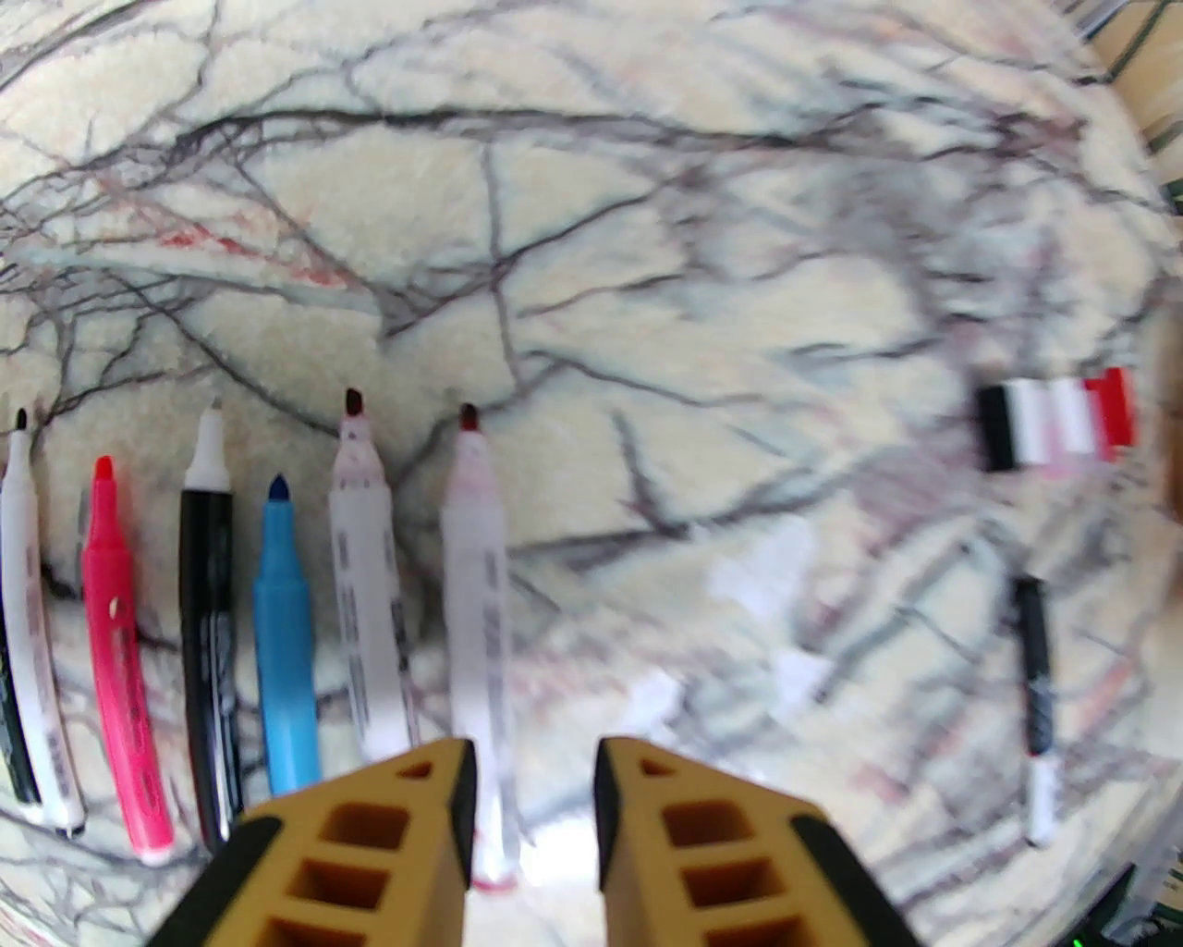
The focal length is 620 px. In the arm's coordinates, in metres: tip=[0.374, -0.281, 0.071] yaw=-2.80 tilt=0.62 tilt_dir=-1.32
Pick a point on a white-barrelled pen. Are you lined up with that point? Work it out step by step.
White-barrelled pen: pixel (474, 514)
Spot straight below the gripper: (492, 674)
Offset right in the image ~ -0.004 m
Offset up in the image ~ 0.039 m
Image right, in the arm's axes = (cos(yaw), sin(yaw)) = (cos(-2.80), sin(-2.80)) = (-0.942, -0.335)
Image up, in the arm's axes = (-sin(yaw), cos(yaw)) = (0.335, -0.942)
Move = offset right * image right + offset up * image up = -0.004 * (-0.942, -0.335) + 0.039 * (0.335, -0.942) = (0.017, -0.035) m
Goal = tip + move = (0.374, -0.281) + (0.017, -0.035) = (0.391, -0.316) m
Length of the move = sqrt(0.017**2 + (-0.035)**2) = 0.039 m
Lined up (within 0.02 m)? 0.039 >= 0.02, so no
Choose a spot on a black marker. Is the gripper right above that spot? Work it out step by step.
Black marker: pixel (207, 504)
Spot straight below the gripper: (492, 674)
Offset right in the image ~ -0.071 m
Offset up in the image ~ 0.039 m
Image right, in the arm's axes = (cos(yaw), sin(yaw)) = (cos(-2.80), sin(-2.80)) = (-0.942, -0.335)
Image up, in the arm's axes = (-sin(yaw), cos(yaw)) = (0.335, -0.942)
Move = offset right * image right + offset up * image up = -0.071 * (-0.942, -0.335) + 0.039 * (0.335, -0.942) = (0.080, -0.013) m
Goal = tip + move = (0.374, -0.281) + (0.080, -0.013) = (0.454, -0.294) m
Length of the move = sqrt(0.080**2 + (-0.013)**2) = 0.081 m
Lined up (within 0.02 m)? 0.081 >= 0.02, so no
